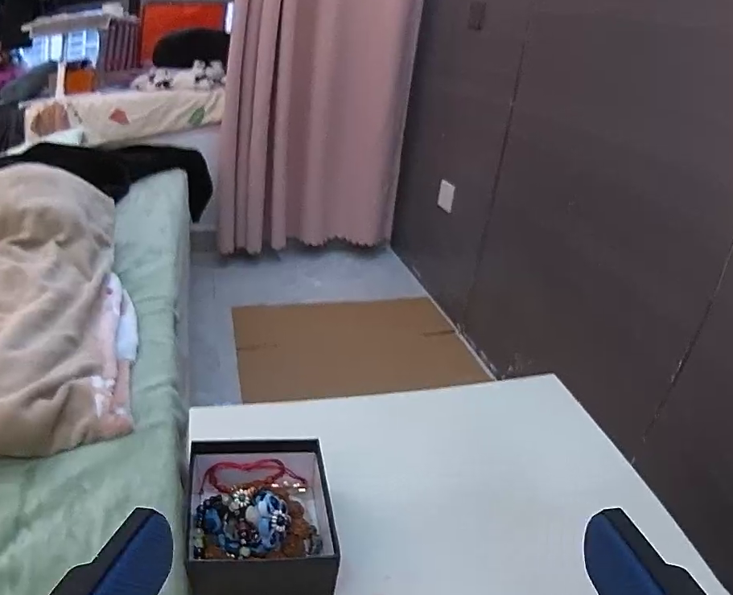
* **camera-to-spot at (x=14, y=499) distance (millimetres):** 338
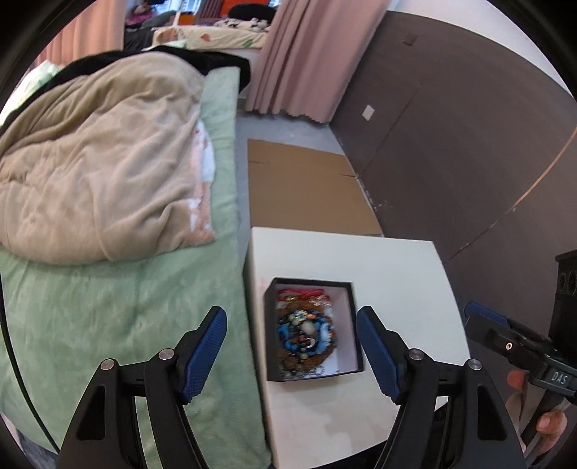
* **camera-to-spot at (x=423, y=218) distance (millimetres):** 863
